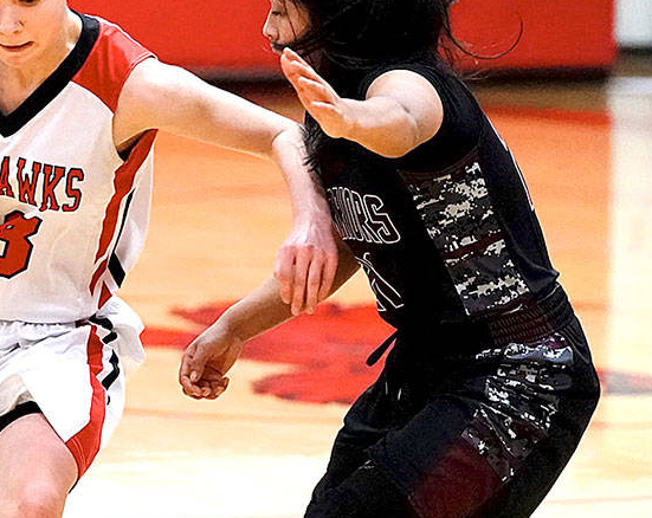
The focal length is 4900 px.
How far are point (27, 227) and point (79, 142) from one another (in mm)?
142

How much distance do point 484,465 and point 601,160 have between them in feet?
64.6

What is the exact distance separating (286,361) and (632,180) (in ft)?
33.4

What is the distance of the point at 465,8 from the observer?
111ft

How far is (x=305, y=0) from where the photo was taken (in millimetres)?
6343

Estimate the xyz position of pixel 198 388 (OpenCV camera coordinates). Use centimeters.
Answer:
(-18, 18, 676)

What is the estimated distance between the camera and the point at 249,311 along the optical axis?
6636 mm

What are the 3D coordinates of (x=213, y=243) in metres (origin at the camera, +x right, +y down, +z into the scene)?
(-0.43, -0.06, 18.78)

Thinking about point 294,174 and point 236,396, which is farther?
point 236,396

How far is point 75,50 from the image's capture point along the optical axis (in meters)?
6.89

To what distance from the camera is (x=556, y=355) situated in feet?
21.0

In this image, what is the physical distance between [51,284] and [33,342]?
112 mm

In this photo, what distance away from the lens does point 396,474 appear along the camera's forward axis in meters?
6.15

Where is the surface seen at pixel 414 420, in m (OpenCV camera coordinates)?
(0.11, 0.21, 6.30)

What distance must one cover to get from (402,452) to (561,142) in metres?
21.3

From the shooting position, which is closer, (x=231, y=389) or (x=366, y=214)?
(x=366, y=214)

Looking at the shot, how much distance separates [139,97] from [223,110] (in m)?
0.14

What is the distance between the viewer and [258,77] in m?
32.8

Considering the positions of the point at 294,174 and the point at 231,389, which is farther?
the point at 231,389

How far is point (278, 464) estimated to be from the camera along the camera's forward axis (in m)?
11.3

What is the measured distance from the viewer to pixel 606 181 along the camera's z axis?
23882 millimetres
